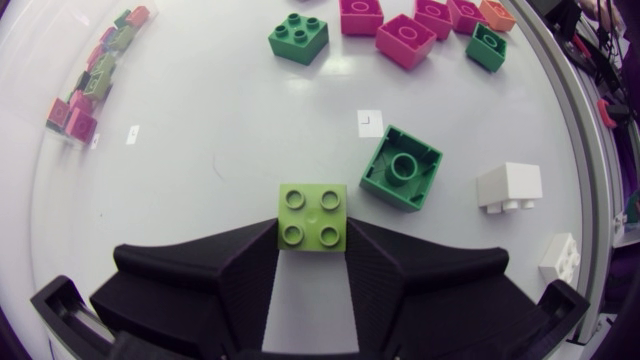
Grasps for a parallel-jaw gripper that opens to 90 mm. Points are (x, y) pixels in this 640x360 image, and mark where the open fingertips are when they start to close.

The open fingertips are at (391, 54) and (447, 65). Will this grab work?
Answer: No

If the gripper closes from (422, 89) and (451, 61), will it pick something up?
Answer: No

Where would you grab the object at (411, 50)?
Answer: [[377, 65], [437, 43]]

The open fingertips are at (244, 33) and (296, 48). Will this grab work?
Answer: No

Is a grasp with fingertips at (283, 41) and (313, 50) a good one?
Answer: No

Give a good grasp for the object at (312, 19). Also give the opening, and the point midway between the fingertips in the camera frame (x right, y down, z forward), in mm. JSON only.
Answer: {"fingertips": [[266, 33], [343, 52]], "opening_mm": 67, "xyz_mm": [-6, -92, 153]}

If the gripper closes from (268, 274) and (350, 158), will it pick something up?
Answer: No

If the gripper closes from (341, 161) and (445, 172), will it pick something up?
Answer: Yes

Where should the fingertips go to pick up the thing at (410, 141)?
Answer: [[353, 150], [437, 198]]

